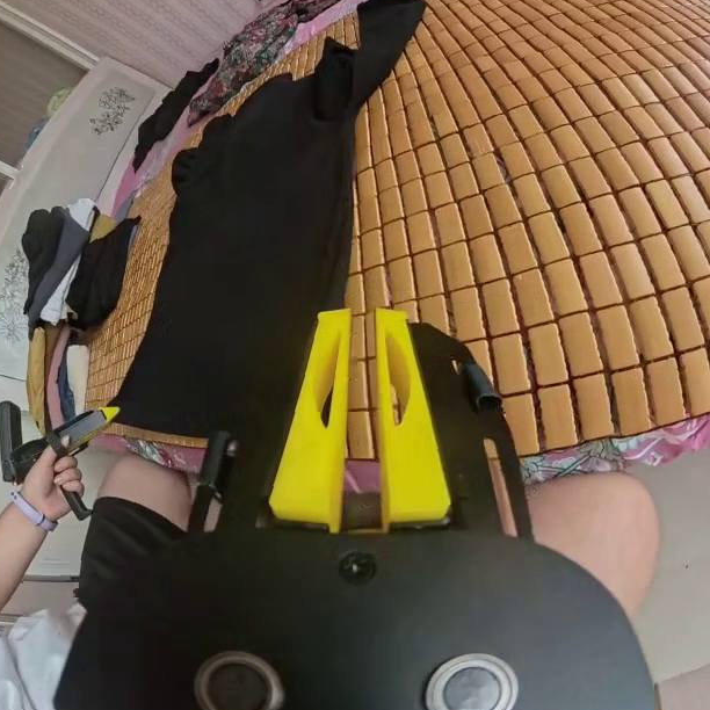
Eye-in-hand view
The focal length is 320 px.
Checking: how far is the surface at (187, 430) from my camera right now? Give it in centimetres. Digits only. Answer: 38.1
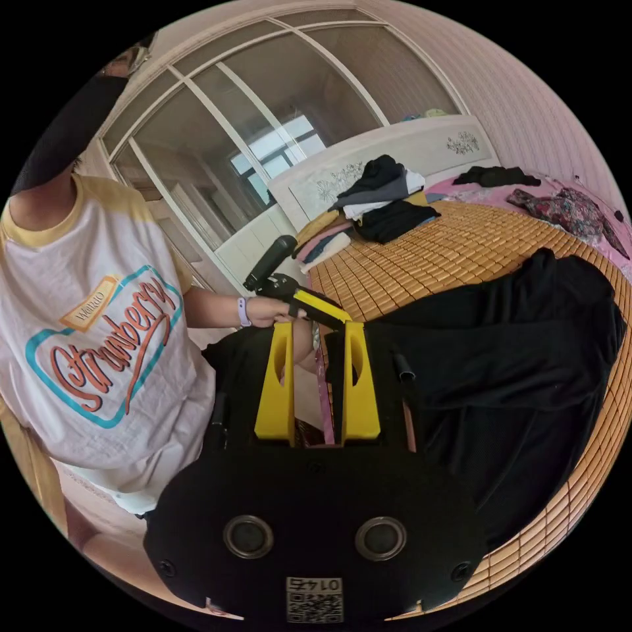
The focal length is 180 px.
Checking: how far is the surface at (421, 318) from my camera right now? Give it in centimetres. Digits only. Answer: 30.8
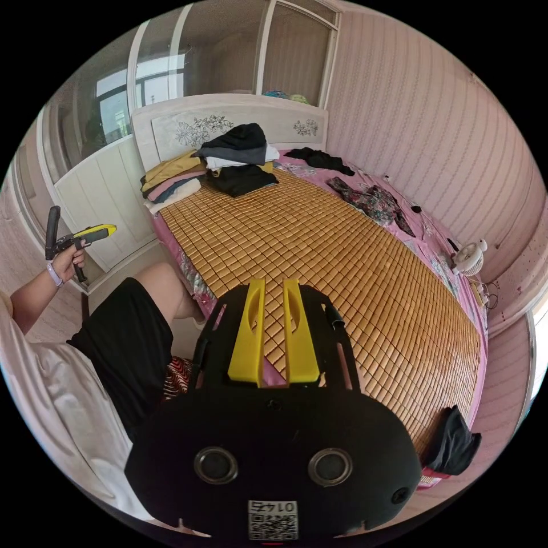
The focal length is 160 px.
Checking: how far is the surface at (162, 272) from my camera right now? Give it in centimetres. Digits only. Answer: 38.6
